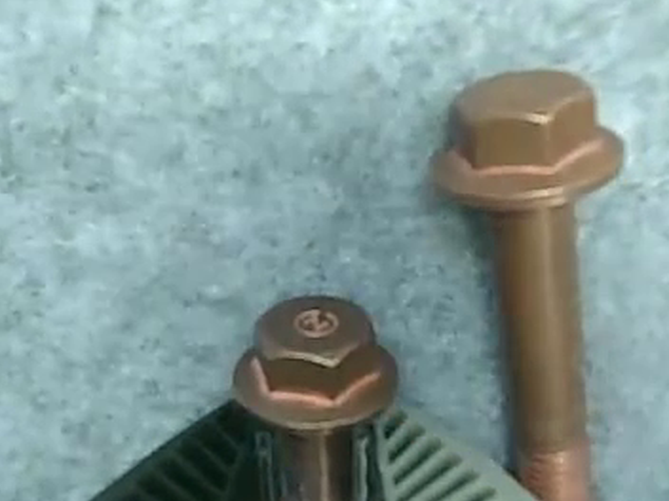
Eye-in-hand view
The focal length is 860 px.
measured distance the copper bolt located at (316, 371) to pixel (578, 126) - 1.6 inches.
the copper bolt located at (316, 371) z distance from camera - 3.9 inches.
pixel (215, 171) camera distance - 4.1 inches.
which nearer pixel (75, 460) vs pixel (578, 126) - Pixel (578, 126).
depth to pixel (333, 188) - 4.1 inches.
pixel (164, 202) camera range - 4.1 inches.
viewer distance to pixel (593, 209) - 4.1 inches.
